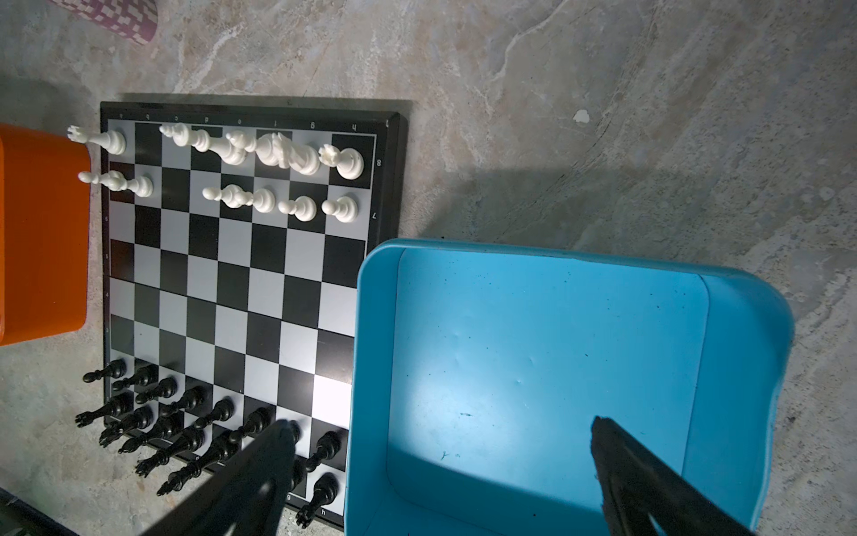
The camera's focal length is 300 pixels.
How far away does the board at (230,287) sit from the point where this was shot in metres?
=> 0.234
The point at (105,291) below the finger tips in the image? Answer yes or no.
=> No.
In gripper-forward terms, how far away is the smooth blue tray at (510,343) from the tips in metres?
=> 0.089
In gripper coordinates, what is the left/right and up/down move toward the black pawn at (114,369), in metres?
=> 0.290 to the left; 0.113 down
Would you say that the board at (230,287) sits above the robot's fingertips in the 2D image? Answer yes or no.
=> Yes.
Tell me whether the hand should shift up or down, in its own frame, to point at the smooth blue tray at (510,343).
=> down
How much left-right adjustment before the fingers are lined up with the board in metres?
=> 0.162 to the left
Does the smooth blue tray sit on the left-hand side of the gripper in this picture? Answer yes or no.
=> No.
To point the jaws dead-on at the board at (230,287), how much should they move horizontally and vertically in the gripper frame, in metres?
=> 0.162 to the left; 0.033 down
